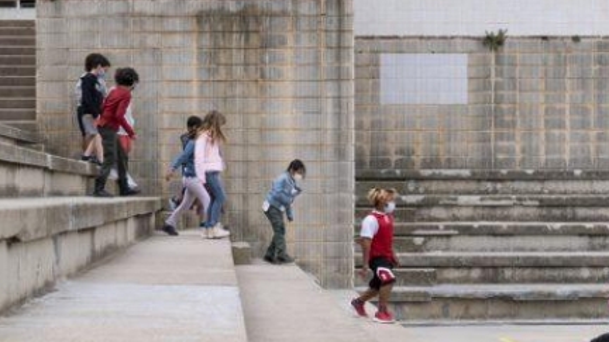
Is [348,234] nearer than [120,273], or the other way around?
[120,273]

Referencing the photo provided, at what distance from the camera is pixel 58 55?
15323 mm

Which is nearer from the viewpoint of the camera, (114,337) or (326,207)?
(114,337)

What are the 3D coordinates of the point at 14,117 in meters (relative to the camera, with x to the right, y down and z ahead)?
(-3.54, -0.65, 15.96)

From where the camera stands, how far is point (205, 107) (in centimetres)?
1545

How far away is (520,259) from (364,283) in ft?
6.55

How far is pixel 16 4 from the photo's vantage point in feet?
135

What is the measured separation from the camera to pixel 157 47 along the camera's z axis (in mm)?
15443

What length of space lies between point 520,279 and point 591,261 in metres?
0.91

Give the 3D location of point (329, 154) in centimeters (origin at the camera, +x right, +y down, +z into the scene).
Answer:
(29, -20, 1551)

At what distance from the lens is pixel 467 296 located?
15427 mm

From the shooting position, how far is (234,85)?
15.5 m

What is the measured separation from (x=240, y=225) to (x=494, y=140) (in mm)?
4912

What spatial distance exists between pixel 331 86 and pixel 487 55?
4.14 meters

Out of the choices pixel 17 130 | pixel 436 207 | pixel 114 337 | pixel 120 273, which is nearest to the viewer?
pixel 114 337

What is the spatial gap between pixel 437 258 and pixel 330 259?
139 centimetres

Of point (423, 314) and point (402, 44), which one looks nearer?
point (423, 314)

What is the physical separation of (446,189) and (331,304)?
8.56 meters

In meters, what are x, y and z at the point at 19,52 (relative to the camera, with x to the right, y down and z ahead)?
(-3.94, -1.64, 18.05)

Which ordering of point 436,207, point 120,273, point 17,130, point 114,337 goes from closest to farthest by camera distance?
point 114,337 < point 120,273 < point 17,130 < point 436,207

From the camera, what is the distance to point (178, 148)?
15499 millimetres

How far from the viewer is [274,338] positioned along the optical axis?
7416 mm

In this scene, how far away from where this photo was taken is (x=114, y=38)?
1537cm
